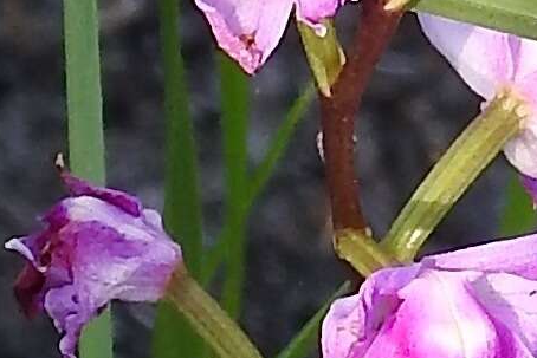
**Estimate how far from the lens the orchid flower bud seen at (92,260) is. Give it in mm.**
202

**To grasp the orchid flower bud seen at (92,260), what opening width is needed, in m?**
0.010

